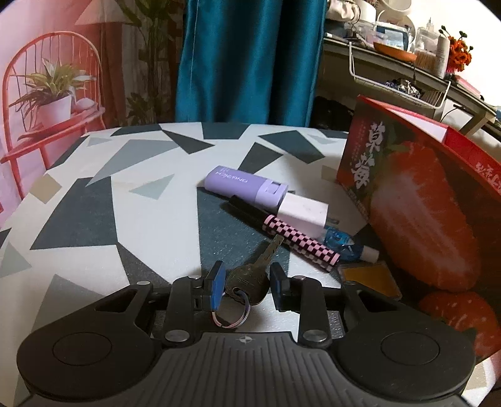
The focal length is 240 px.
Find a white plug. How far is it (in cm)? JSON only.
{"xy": [302, 214], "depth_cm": 22.3}
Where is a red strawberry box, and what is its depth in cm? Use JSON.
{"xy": [416, 200], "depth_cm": 17.7}
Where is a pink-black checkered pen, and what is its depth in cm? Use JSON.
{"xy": [301, 243], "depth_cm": 20.6}
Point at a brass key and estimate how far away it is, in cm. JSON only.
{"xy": [250, 279], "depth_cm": 14.6}
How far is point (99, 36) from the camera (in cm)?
56.0
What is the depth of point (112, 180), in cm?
28.3
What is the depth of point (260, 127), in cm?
49.0
